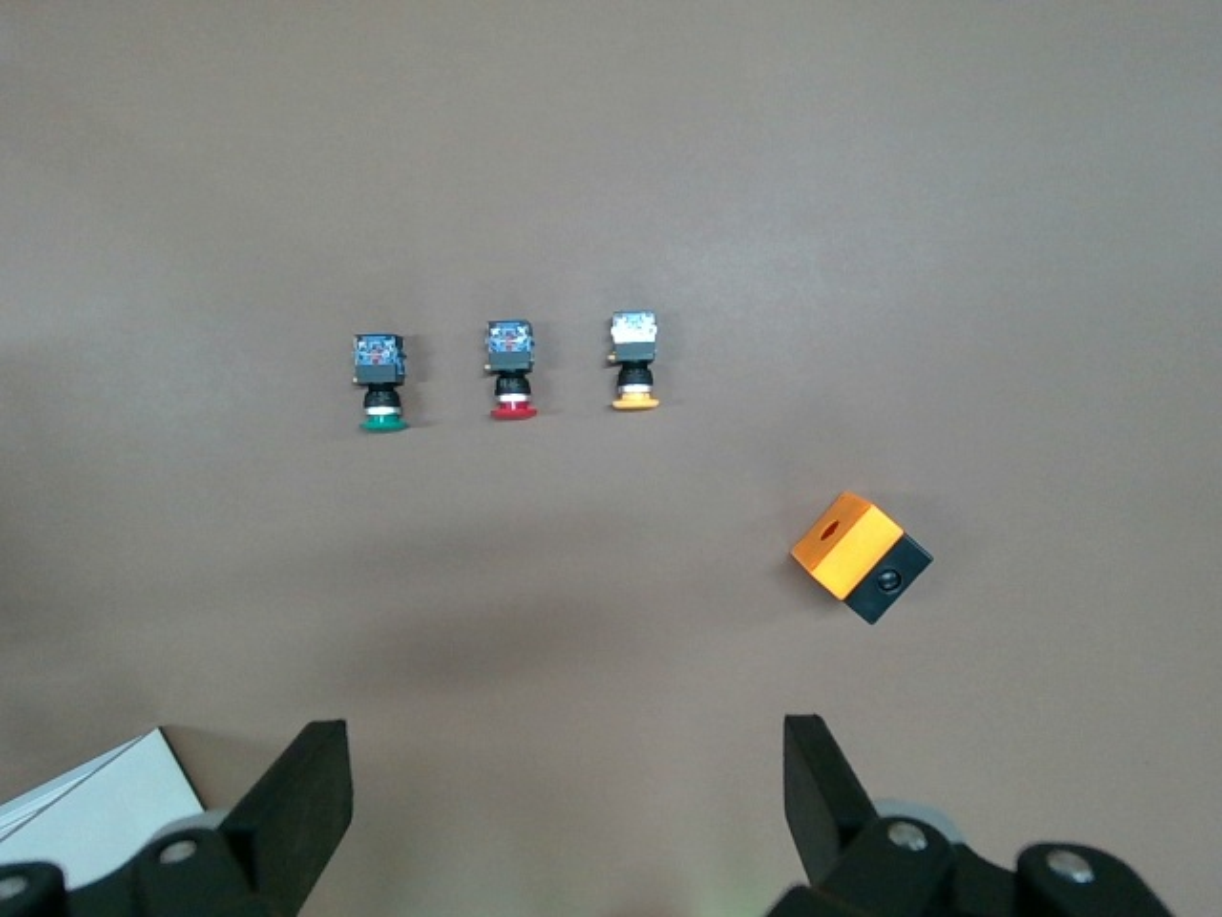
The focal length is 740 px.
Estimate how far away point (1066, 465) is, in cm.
63.0
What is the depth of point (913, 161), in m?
0.603
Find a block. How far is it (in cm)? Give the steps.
Position in the image: (863, 558)
Endpoints: (819, 518), (901, 593)
Size in the image = √((901 − 819)² + (593 − 518)²) = 111 px
True size ≈ 8.9 cm
Depth = focal length × true size / size in the image = 740 × 8.9 / 111 = 59.3 cm
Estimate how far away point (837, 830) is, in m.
0.114
